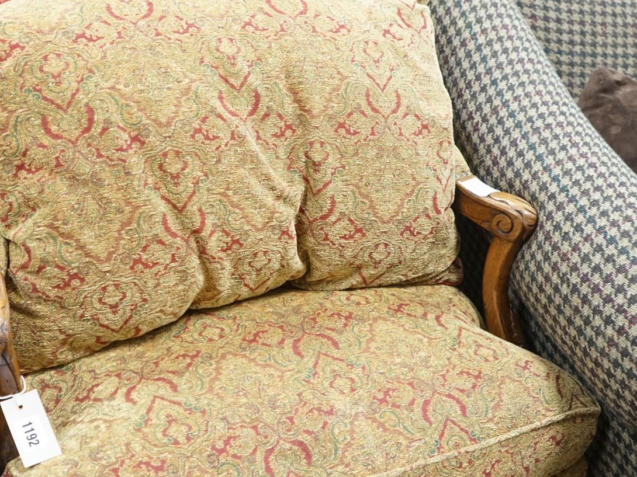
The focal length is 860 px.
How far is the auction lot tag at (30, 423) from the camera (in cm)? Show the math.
Edge pixels: (16, 393), (44, 461)
Physical size ≈ 7.2 cm
Apparent size = √((44 − 16)² + (461 − 393)²) = 74 px
Depth = focal length × physical size / apparent size = 860 × 7.2 / 74 = 83.7 cm
